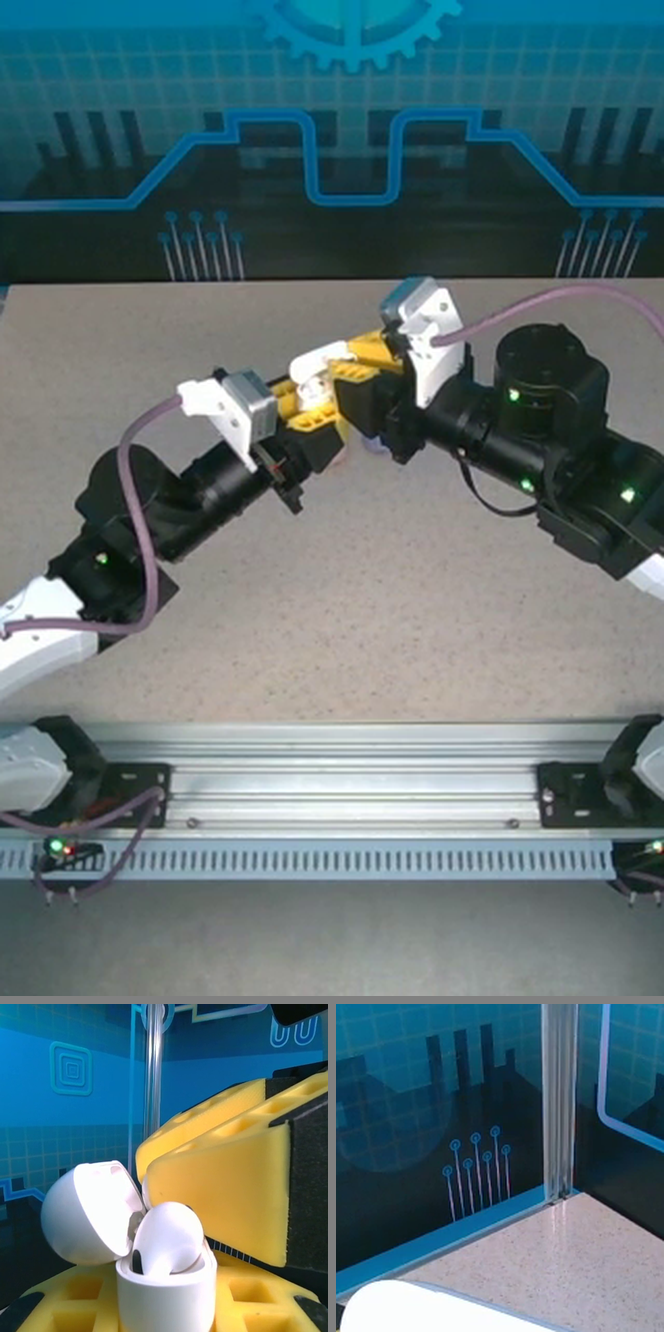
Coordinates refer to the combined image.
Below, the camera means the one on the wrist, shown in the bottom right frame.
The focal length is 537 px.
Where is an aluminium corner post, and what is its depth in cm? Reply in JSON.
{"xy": [561, 1030], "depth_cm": 82.6}
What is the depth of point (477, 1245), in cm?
82.3
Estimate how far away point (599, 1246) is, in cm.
81.7
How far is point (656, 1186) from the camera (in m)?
0.81
